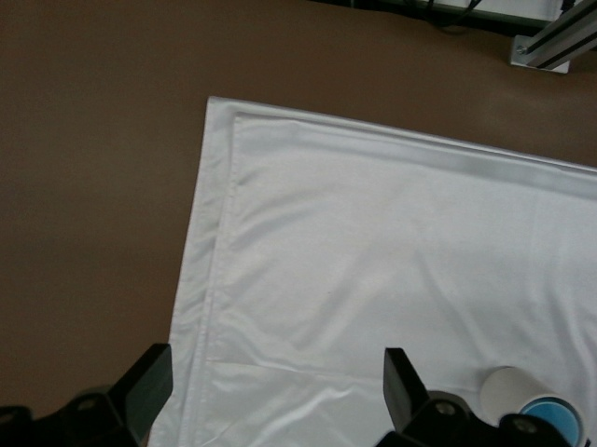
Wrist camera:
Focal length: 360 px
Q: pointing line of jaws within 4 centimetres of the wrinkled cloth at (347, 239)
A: no
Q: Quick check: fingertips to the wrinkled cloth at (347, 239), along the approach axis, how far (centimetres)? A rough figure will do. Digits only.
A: 35
